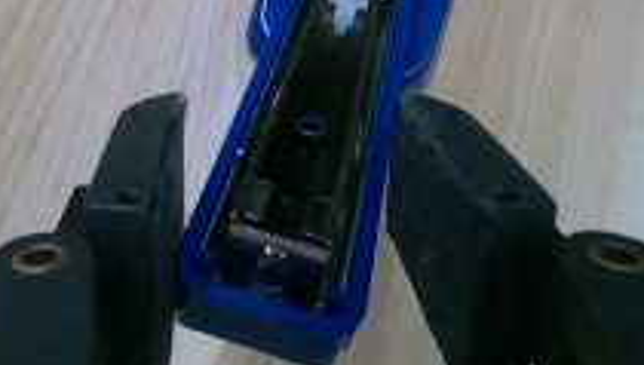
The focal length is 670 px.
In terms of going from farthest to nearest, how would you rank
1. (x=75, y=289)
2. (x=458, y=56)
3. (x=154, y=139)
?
(x=458, y=56)
(x=154, y=139)
(x=75, y=289)

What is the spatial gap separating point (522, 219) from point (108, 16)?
0.142 m

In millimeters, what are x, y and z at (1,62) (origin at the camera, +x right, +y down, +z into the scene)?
(-89, -33, 173)

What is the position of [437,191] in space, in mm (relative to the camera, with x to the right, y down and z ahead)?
(14, 1, 88)

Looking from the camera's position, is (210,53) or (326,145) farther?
(210,53)

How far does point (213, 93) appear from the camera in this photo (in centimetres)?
17.6

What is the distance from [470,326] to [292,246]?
26mm

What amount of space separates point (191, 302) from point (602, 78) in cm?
14.2

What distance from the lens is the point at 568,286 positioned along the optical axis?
2.84 inches

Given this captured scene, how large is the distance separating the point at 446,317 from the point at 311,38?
69 mm

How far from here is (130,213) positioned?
7.2 centimetres

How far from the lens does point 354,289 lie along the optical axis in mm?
93

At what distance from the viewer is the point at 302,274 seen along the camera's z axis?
9.4 centimetres

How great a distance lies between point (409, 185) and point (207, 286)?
0.032m

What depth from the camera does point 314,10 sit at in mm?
142

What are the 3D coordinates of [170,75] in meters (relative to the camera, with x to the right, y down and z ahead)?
(-0.042, -0.029, 0.176)

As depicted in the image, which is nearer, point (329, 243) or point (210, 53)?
point (329, 243)

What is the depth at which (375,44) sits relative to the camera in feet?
0.451

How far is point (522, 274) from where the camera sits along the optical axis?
0.079m

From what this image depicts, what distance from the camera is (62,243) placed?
7.0cm

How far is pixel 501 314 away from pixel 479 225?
0.011m

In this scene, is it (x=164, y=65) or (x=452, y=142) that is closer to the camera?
(x=452, y=142)

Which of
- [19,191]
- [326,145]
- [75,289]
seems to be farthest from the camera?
[19,191]
